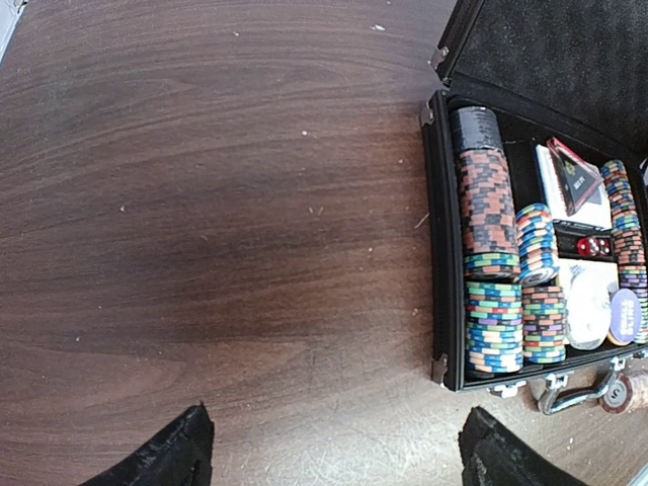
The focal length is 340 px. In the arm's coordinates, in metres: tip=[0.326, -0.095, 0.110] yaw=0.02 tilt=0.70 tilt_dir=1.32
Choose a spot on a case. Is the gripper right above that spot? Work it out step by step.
Case: at (559, 68)
Where the gripper would land: (298, 383)
Error right in the image ≈ 0.191 m
Error up in the image ≈ 0.224 m
Image right, in the arm's axes = (cos(yaw), sin(yaw)) = (cos(0.02), sin(0.02)) = (1.000, 0.020)
Image up, in the arm's axes = (-sin(yaw), cos(yaw)) = (-0.020, 1.000)
Move = error right × image right + error up × image up = 0.191 × (1.000, 0.020) + 0.224 × (-0.020, 1.000) = (0.187, 0.228) m
Goal = tip + move = (0.326, -0.095) + (0.187, 0.228) = (0.513, 0.133) m
Length of the move = √(0.187² + 0.228²) = 0.295 m
Lined up (within 0.02 m)? 0.295 ≥ 0.02, so no
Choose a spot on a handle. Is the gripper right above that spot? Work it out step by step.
Handle: at (552, 402)
Where the gripper would land: (298, 383)
Error right in the image ≈ 0.188 m
Error up in the image ≈ -0.032 m
Image right, in the arm's axes = (cos(yaw), sin(yaw)) = (cos(0.02), sin(0.02)) = (1.000, 0.020)
Image up, in the arm's axes = (-sin(yaw), cos(yaw)) = (-0.020, 1.000)
Move = error right × image right + error up × image up = 0.188 × (1.000, 0.020) + (-0.032) × (-0.020, 1.000) = (0.189, -0.028) m
Goal = tip + move = (0.326, -0.095) + (0.189, -0.028) = (0.515, -0.123) m
Length of the move = √(0.189² + (-0.028)²) = 0.191 m
Lined up (within 0.02 m)? 0.191 ≥ 0.02, so no
